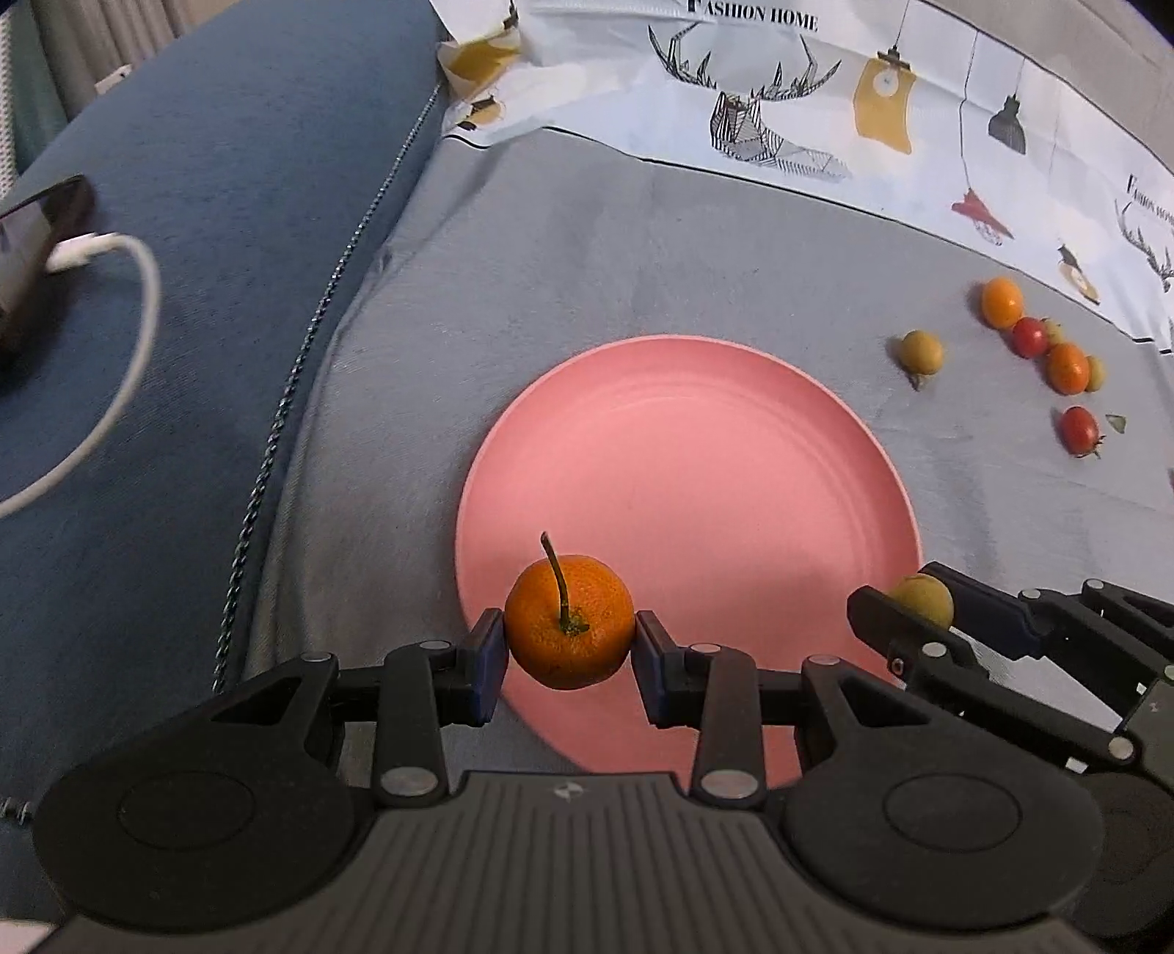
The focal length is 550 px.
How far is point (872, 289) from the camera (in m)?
0.310
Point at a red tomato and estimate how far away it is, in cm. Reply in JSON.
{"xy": [1029, 336], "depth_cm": 28.6}
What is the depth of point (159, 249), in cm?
13.1
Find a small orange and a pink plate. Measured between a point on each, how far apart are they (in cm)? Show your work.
Small orange: pixel (569, 610), depth: about 13.1 cm
Pink plate: pixel (698, 465), depth: about 24.1 cm
Difference across the image: about 7.0 cm
Depth difference = 24.1 - 13.1 = 11.0 cm
Total distance = sqrt(difference across the image^2 + depth difference^2) = sqrt(7.0^2 + 11.0^2) = 13.0 cm
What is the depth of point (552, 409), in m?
0.237
